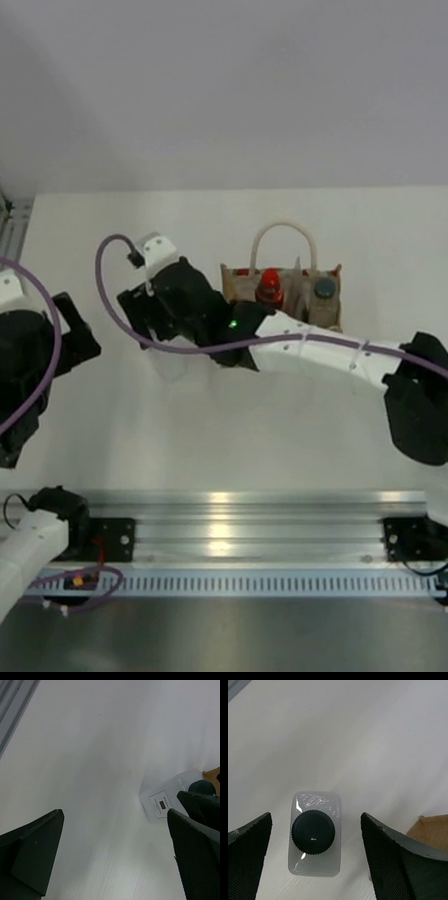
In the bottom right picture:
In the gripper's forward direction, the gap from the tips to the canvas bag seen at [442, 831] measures 25 mm.
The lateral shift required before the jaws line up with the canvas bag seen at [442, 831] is 158 mm right.
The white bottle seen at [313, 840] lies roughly 23 mm from the fingertips.
